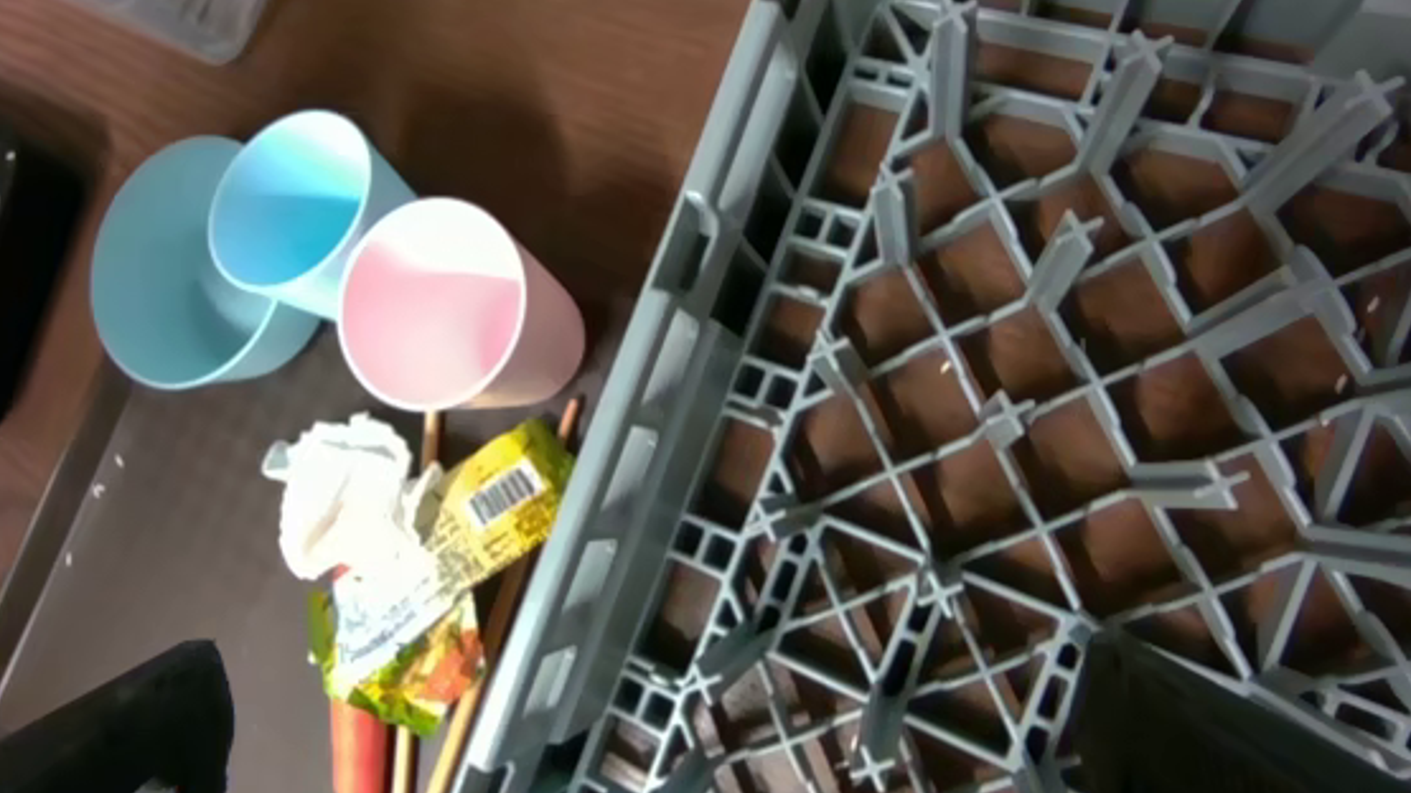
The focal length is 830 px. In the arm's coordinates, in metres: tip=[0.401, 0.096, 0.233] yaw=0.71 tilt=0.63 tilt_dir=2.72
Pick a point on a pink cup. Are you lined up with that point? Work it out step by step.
Pink cup: pixel (463, 324)
Going straight down, the gripper lands at: (840, 577)
Gap right in the image ~ -0.143 m
Gap up in the image ~ 0.099 m
Image right, in the arm's axes = (cos(yaw), sin(yaw)) = (cos(0.71), sin(0.71)) = (0.758, 0.652)
Image up, in the arm's axes = (-sin(yaw), cos(yaw)) = (-0.652, 0.758)
Move = gap right * image right + gap up * image up = -0.143 * (0.758, 0.652) + 0.099 * (-0.652, 0.758) = (-0.173, -0.018) m
Target = tip + move = (0.401, 0.096) + (-0.173, -0.018) = (0.228, 0.078) m
Length of the move = sqrt((-0.173)**2 + (-0.018)**2) = 0.174 m
Lined up (within 0.02 m)? 0.174 >= 0.02, so no
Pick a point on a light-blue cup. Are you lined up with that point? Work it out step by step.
Light-blue cup: pixel (311, 184)
Going straight down, the gripper lands at: (840, 577)
Gap right in the image ~ -0.207 m
Gap up in the image ~ 0.160 m
Image right, in the arm's axes = (cos(yaw), sin(yaw)) = (cos(0.71), sin(0.71)) = (0.758, 0.652)
Image up, in the arm's axes = (-sin(yaw), cos(yaw)) = (-0.652, 0.758)
Move = gap right * image right + gap up * image up = -0.207 * (0.758, 0.652) + 0.160 * (-0.652, 0.758) = (-0.261, -0.014) m
Target = tip + move = (0.401, 0.096) + (-0.261, -0.014) = (0.140, 0.082) m
Length of the move = sqrt((-0.261)**2 + (-0.014)**2) = 0.261 m
Lined up (within 0.02 m)? 0.261 >= 0.02, so no
